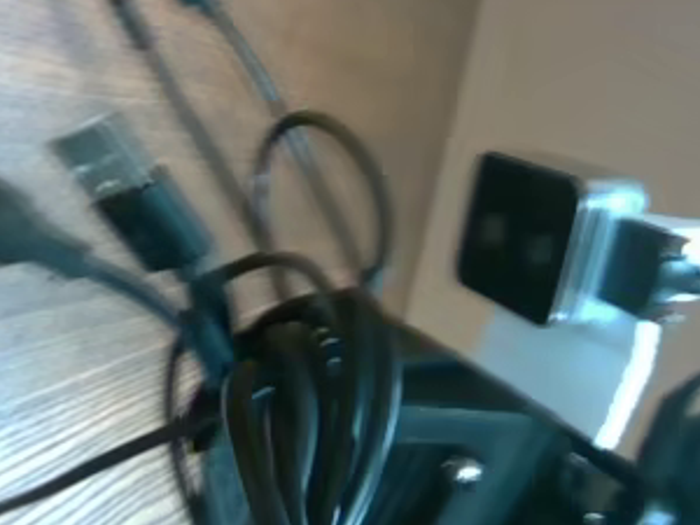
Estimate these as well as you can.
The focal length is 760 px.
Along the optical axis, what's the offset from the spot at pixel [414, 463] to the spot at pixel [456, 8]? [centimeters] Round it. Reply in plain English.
Approximately 56 cm.
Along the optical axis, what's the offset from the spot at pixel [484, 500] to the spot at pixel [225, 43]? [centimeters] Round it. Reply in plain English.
Approximately 18 cm.
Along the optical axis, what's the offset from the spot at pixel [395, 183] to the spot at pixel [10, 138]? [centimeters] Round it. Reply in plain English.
Approximately -46 cm.
